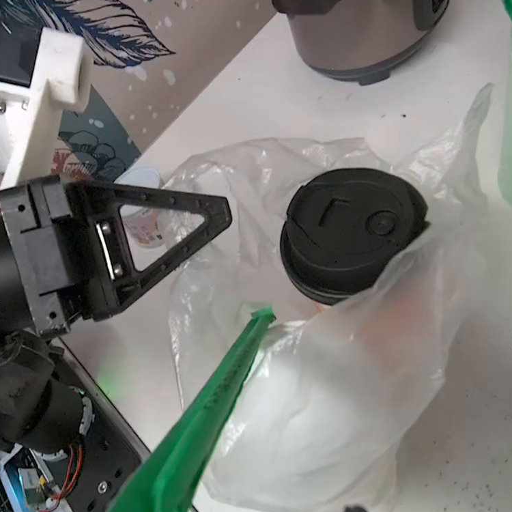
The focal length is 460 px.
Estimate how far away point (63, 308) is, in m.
0.207
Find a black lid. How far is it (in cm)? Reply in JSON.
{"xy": [358, 211], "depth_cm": 26.3}
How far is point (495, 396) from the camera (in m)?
0.357
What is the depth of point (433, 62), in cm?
57.0
